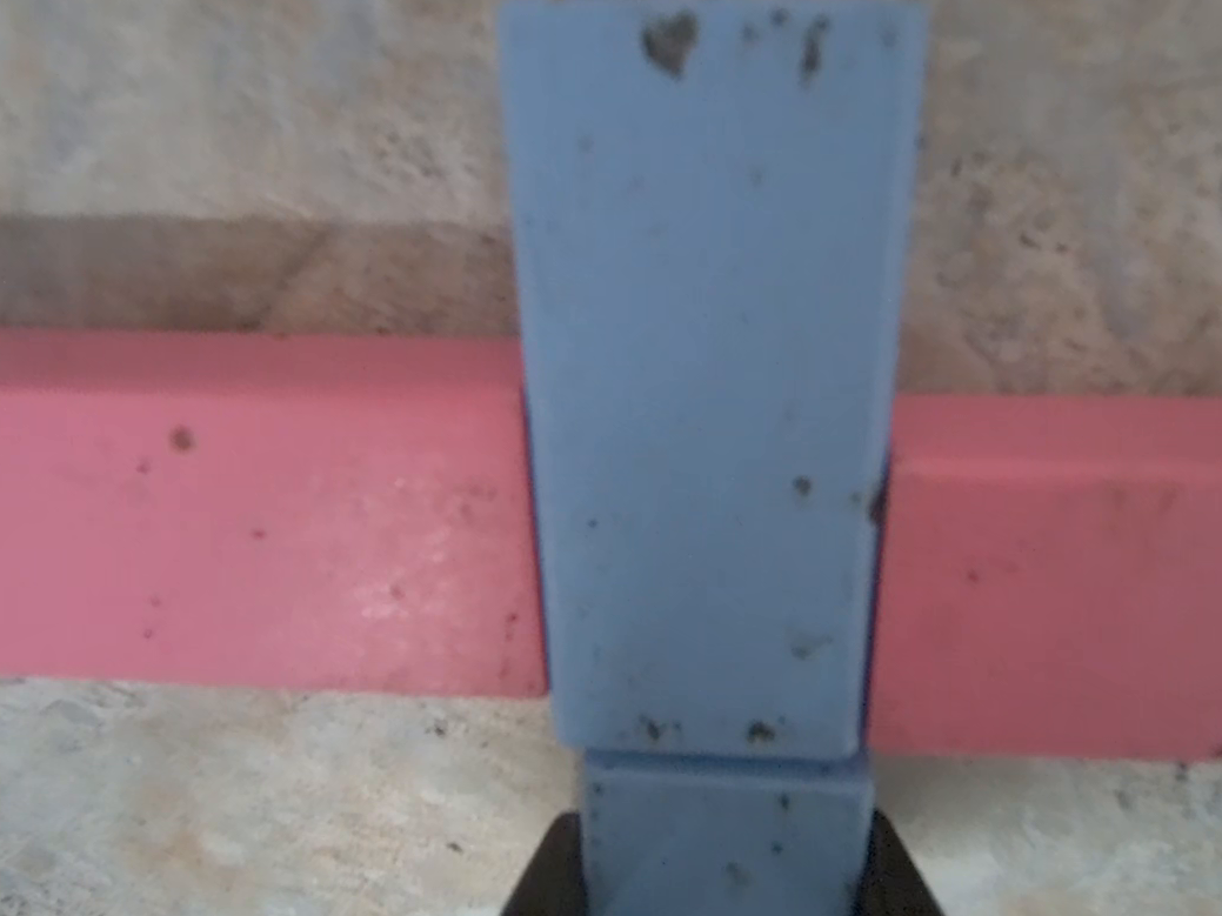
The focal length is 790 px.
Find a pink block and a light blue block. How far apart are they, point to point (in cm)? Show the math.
Pink block: pixel (1172, 579), depth ≈ 6.5 cm
Light blue block: pixel (725, 848), depth ≈ 7.6 cm
Offset across the image ≈ 4.5 cm
Depth offset = 7.6 - 6.5 = 1.1 cm
Distance = √(offset across the image² + depth offset²) = √(4.5² + 1.1²) = 4.6 cm
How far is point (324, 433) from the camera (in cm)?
6.5
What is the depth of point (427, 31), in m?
0.067
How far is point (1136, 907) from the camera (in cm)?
9.9
